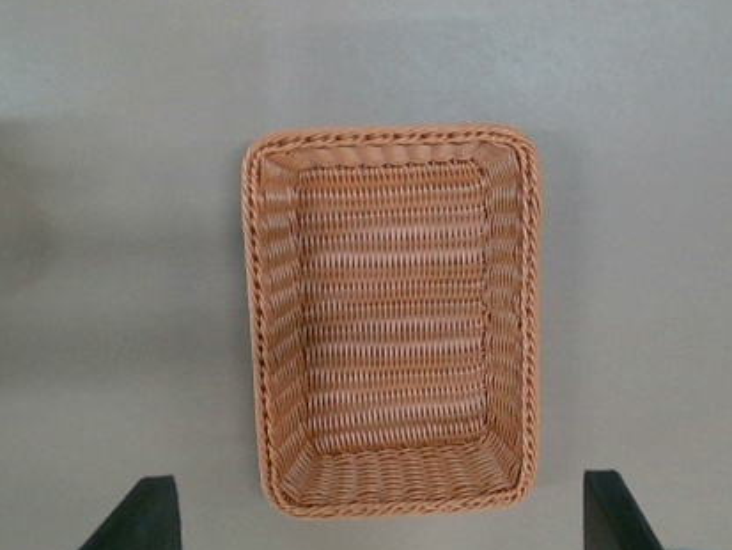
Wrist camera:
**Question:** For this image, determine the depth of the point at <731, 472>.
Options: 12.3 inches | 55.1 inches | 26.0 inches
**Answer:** 26.0 inches

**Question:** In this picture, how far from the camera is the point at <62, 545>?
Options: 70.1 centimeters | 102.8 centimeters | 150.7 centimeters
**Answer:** 70.1 centimeters

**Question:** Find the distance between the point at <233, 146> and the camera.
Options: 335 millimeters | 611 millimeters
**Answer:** 611 millimeters

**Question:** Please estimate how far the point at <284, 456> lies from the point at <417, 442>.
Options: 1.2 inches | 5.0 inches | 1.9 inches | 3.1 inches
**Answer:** 5.0 inches

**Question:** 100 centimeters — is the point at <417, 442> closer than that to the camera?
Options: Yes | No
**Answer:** Yes

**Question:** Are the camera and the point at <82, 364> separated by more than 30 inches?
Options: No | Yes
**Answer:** No

